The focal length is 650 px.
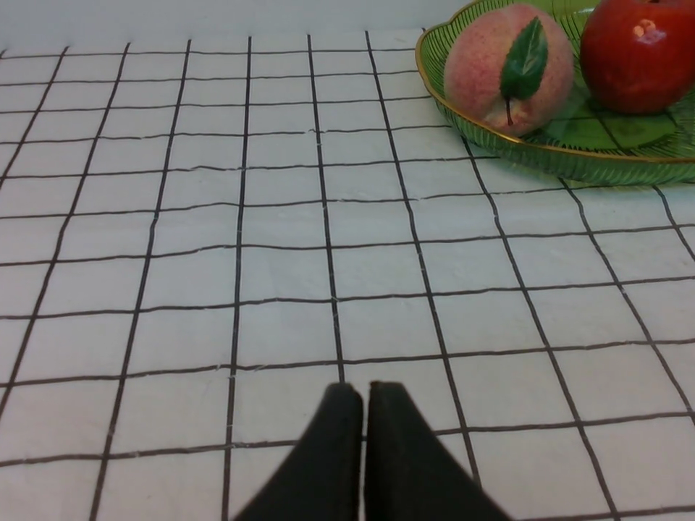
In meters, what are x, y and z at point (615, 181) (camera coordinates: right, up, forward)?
(0.152, 0.044, 0.371)

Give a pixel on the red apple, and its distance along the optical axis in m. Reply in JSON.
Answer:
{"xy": [646, 53], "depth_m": 0.395}

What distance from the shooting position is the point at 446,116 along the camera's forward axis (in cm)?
40.6

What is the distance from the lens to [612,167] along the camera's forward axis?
359 mm

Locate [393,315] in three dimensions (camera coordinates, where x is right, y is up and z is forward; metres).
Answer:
(0.022, -0.026, 0.306)

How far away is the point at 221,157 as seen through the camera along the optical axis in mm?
402

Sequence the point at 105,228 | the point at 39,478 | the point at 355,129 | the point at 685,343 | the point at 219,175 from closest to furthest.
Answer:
the point at 39,478, the point at 685,343, the point at 105,228, the point at 219,175, the point at 355,129

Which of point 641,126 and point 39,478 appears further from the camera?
point 641,126

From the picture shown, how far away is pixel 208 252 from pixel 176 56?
0.23 meters

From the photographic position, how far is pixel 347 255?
13.26 inches

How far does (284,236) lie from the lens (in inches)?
13.67

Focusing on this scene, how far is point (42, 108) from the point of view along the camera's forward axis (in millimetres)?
443

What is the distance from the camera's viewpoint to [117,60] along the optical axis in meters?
0.50

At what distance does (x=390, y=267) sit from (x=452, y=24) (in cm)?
22.4

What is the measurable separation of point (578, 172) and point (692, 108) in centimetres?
13.5

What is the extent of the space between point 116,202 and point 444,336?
0.20 meters

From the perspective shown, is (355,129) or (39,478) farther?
(355,129)

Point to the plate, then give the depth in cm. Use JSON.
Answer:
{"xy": [609, 160], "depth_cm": 35.2}

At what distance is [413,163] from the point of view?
39.8 centimetres
